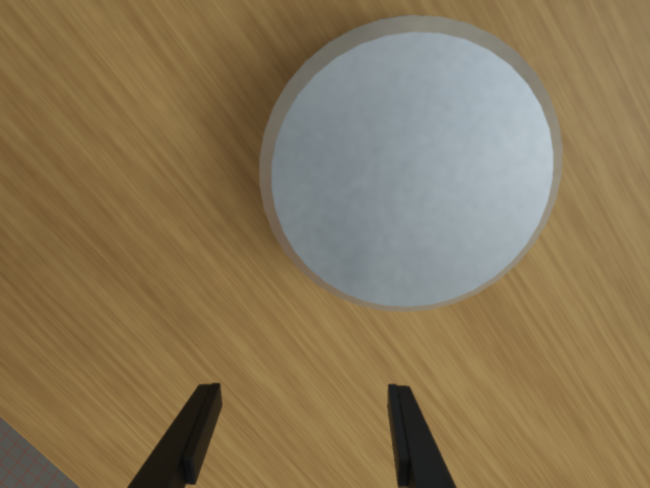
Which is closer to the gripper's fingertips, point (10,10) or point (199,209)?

Point (199,209).

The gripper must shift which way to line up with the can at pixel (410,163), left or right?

Right.

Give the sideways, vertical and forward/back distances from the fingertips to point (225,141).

30 mm left, 59 mm up, 57 mm forward.

